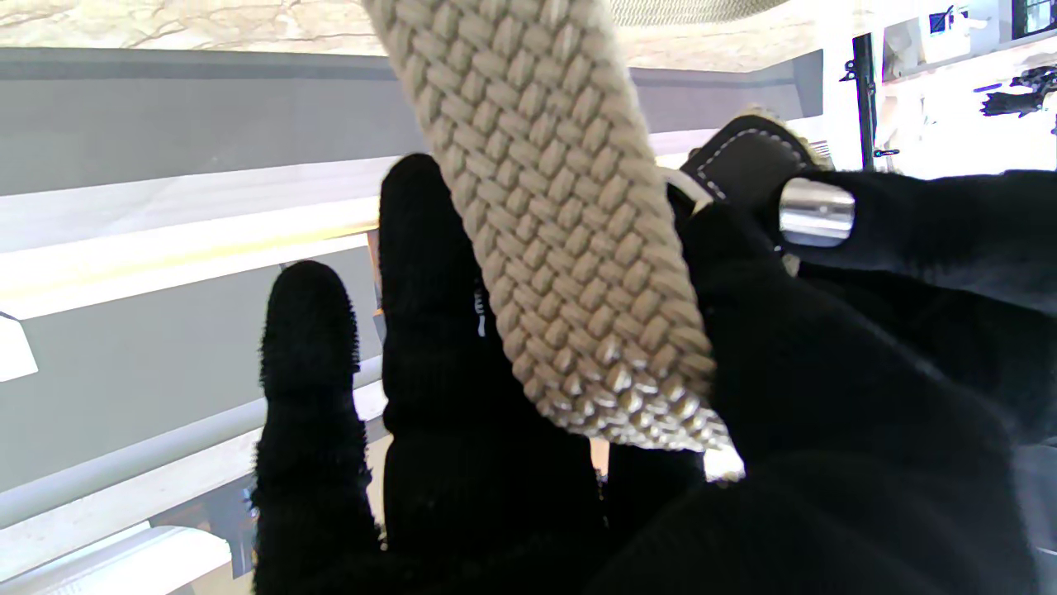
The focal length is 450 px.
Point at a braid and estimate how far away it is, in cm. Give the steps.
Position in the image: (571, 230)
Opposite edges: (473, 246), (664, 184)
Apparent size = sqrt((664 - 473)^2 + (246 - 184)^2) = 201 px
Physical size ≈ 3.3 cm
Distance = focal length * physical size / apparent size = 450 * 3.3 / 201 = 7.4 cm
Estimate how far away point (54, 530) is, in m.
0.244
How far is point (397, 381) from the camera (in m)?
0.085
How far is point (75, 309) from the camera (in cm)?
25.9
